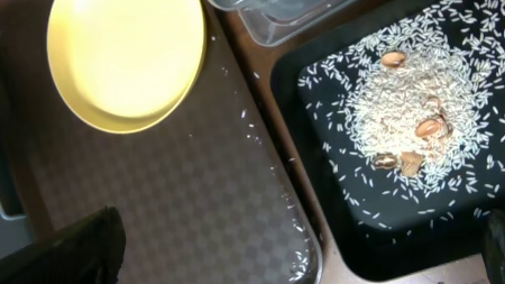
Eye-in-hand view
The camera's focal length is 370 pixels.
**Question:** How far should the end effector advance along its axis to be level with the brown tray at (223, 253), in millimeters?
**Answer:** Estimated 183 millimeters.

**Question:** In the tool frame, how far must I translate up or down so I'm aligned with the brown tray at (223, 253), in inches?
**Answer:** The gripper should go 7.7 inches down.

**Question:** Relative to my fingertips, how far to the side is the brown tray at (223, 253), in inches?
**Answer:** Looks like 2.8 inches to the left.

